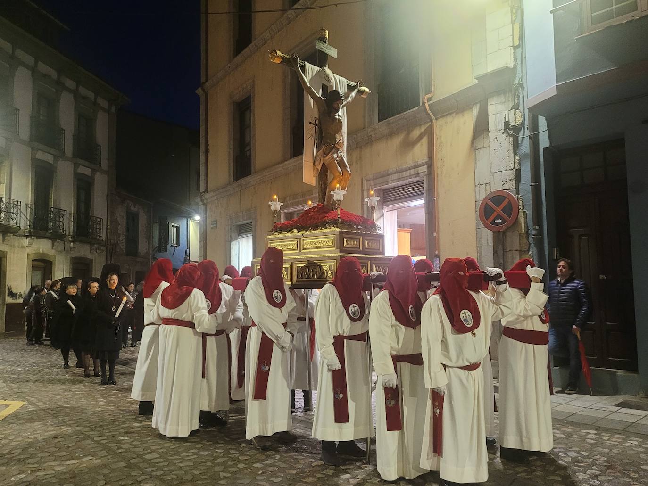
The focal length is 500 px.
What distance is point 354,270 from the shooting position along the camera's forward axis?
460 cm

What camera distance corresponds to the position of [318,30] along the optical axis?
42.2ft

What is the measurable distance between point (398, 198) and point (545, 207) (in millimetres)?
3485

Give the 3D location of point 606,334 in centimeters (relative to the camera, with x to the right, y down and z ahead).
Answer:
(425, 138, 748)

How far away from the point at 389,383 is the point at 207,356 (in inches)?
99.1

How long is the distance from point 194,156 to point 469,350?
30.8 metres

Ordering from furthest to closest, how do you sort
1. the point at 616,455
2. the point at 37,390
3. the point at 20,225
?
the point at 20,225, the point at 37,390, the point at 616,455

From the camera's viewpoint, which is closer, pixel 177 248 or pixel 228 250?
pixel 228 250

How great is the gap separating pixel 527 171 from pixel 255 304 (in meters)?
5.20

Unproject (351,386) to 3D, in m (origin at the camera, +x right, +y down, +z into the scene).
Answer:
(0.25, 1.32, 4.57)

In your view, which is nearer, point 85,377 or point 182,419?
point 182,419

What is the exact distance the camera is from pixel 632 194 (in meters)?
6.98

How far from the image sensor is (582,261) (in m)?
7.74

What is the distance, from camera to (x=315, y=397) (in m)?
7.63

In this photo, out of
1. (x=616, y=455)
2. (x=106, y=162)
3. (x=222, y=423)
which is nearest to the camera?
(x=616, y=455)

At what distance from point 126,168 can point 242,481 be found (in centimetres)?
2616

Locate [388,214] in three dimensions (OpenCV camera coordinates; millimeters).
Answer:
(1433, -630, 11070)

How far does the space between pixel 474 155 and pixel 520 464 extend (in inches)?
225

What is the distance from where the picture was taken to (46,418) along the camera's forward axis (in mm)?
6164

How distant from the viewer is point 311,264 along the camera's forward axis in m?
6.55

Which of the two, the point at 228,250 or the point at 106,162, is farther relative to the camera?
the point at 106,162

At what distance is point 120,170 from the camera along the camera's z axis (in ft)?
88.3

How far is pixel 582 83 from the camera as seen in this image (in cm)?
677
